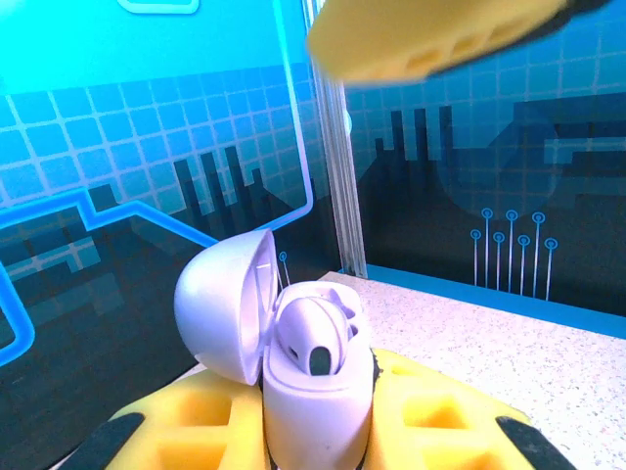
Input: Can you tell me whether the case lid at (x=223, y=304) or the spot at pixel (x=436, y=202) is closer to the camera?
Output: The case lid at (x=223, y=304), by the look of it.
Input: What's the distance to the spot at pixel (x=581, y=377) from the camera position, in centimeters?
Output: It's about 43.5cm away.
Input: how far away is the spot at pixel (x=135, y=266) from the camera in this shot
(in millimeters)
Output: Its depth is about 494mm.
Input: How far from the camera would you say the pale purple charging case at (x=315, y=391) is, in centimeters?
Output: Roughly 5.9cm.
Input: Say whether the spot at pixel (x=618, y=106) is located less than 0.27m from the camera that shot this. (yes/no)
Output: no
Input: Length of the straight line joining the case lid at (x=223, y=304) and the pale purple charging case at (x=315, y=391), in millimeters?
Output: About 20mm, straight-line.
